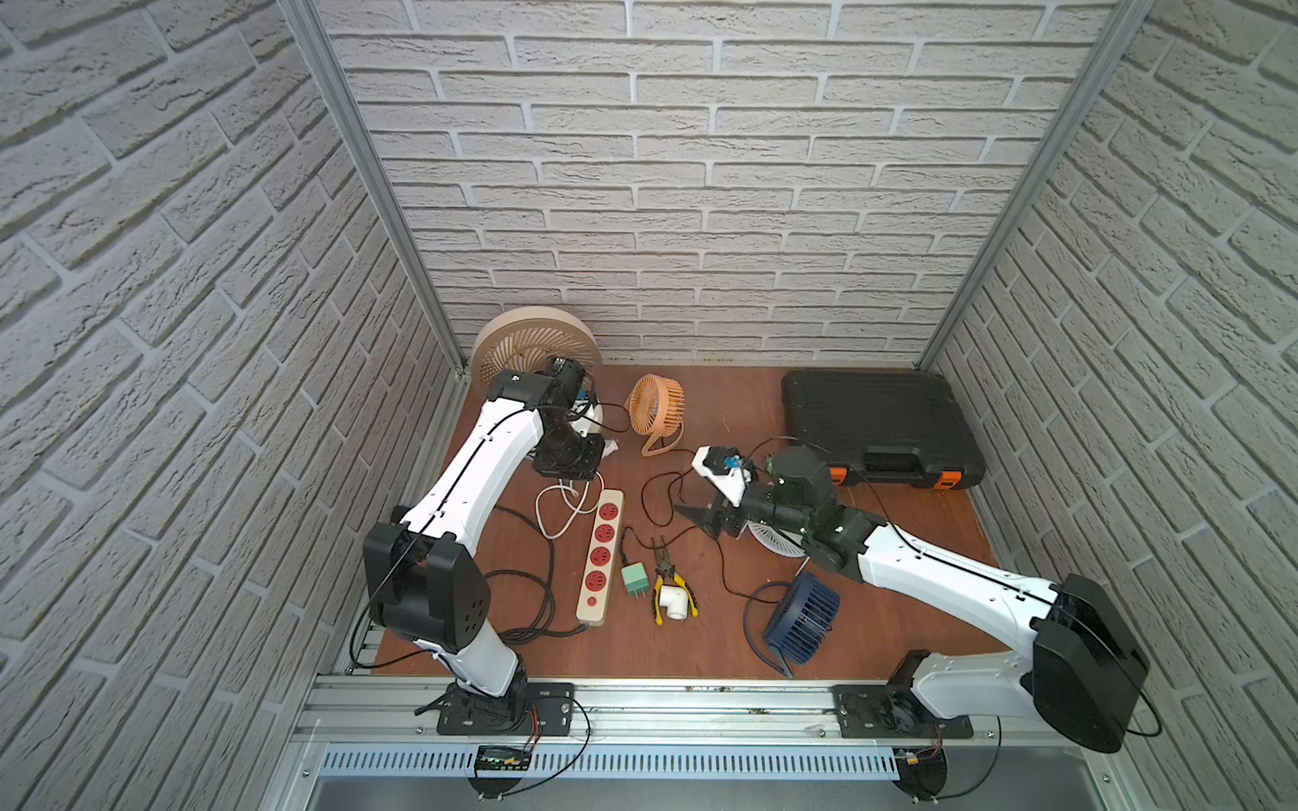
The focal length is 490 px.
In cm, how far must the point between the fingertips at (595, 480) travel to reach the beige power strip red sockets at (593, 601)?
20.9
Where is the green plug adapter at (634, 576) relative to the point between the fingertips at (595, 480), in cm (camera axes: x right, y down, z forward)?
6.2, 17.8, 5.0
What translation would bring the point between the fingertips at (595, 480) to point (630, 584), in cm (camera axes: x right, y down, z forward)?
5.5, 19.1, 4.7
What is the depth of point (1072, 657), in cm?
40.8
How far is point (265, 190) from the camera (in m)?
0.657
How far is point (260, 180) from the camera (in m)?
0.645
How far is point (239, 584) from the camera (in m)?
0.632
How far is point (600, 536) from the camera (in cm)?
90.9
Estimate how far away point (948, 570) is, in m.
0.511
